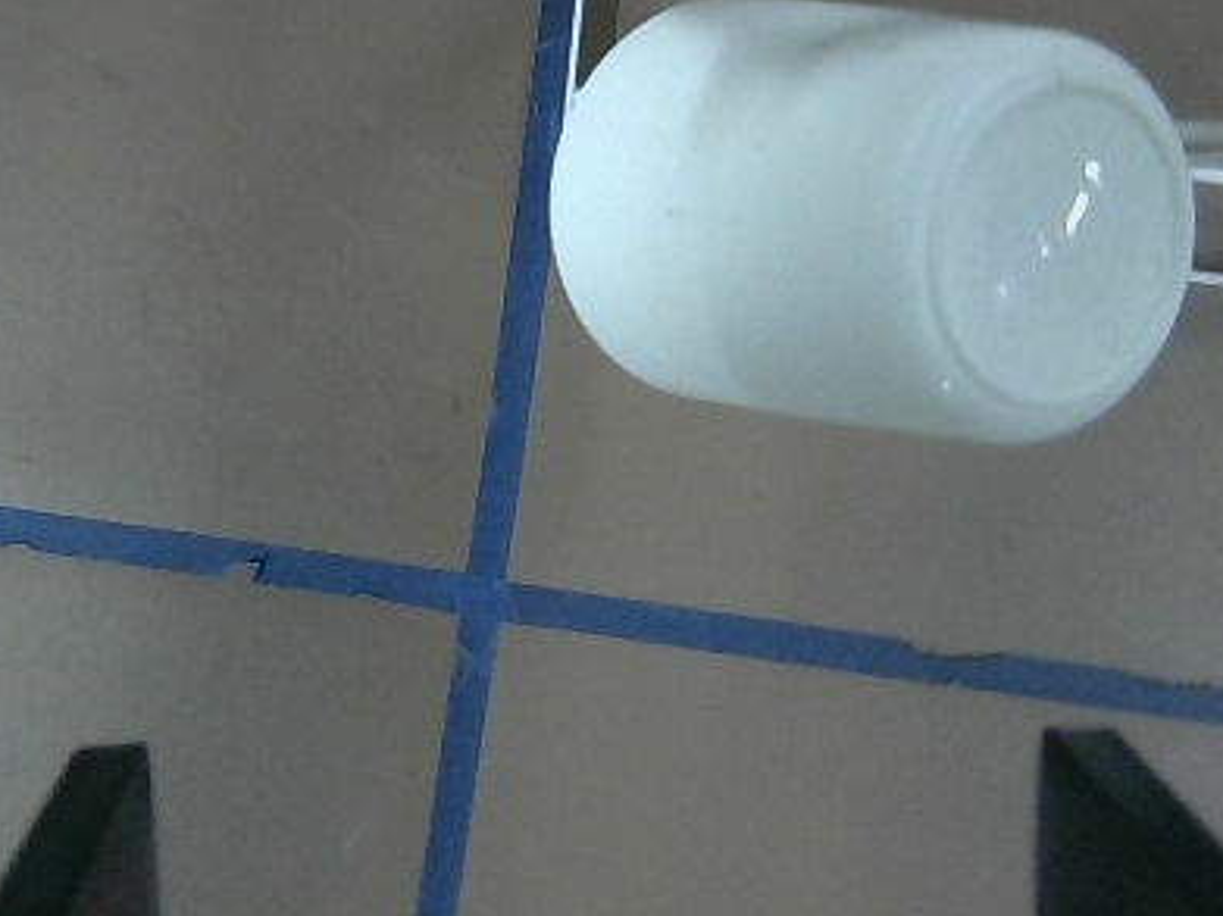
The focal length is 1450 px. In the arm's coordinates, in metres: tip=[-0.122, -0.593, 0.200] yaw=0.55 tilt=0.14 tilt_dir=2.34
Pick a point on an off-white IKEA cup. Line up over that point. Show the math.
Off-white IKEA cup: pixel (836, 214)
Where the gripper would land: (557, 507)
Error right in the picture: about 0.037 m
Error up in the picture: about 0.062 m
Picture right, in the arm's axes = (cos(yaw), sin(yaw)) = (cos(0.55), sin(0.55)) = (0.853, 0.523)
Picture up, in the arm's axes = (-sin(yaw), cos(yaw)) = (-0.523, 0.853)
Move = error right * picture right + error up * picture up = 0.037 * (0.853, 0.523) + 0.062 * (-0.523, 0.853) = (-0.001, 0.072) m
Goal = tip + move = (-0.122, -0.593) + (-0.001, 0.072) = (-0.123, -0.521) m
Length of the move = sqrt((-0.001)^2 + 0.072^2) = 0.072 m
Already lined up (within 0.02 m)? 0.072 >= 0.02, so no
